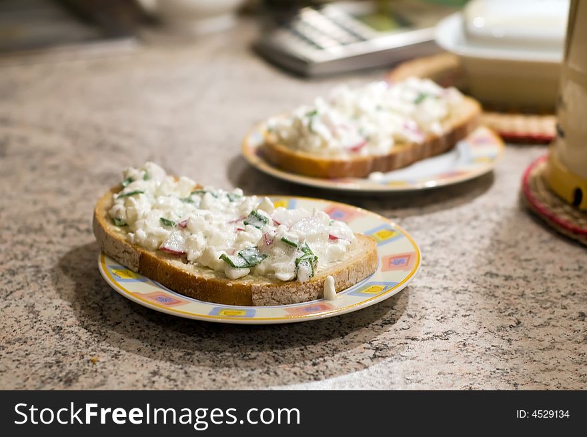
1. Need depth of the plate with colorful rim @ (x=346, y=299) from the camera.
651 millimetres
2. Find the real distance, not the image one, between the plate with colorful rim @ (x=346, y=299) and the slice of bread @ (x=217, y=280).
74 millimetres
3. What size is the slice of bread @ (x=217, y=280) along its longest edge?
156 millimetres
